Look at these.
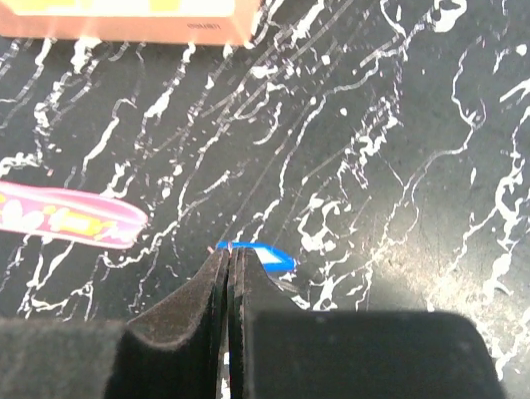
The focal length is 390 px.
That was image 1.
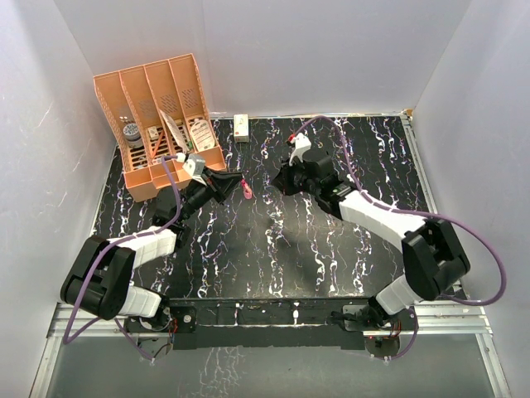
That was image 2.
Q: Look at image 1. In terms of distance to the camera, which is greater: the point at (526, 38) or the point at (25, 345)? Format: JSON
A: {"estimate": "point at (526, 38)"}
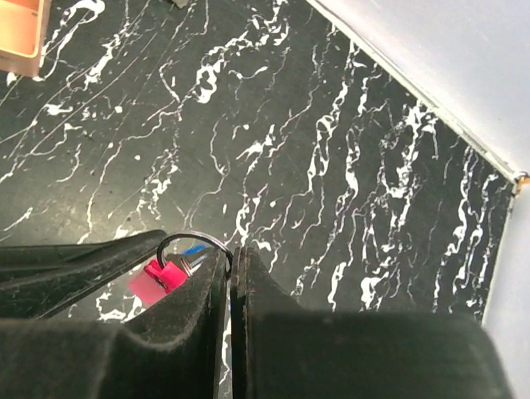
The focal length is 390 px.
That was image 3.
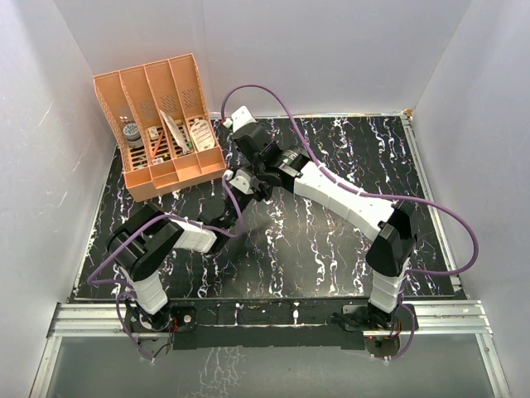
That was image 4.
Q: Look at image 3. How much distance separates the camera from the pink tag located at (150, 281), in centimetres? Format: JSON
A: {"estimate_cm": 16.6}
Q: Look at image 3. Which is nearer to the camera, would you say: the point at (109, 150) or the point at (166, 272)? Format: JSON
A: {"estimate": "point at (166, 272)"}
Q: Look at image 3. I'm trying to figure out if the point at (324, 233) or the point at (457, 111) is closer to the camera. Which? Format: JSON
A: {"estimate": "point at (324, 233)"}
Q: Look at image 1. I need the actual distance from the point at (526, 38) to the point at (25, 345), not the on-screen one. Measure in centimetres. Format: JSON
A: {"estimate_cm": 34.2}
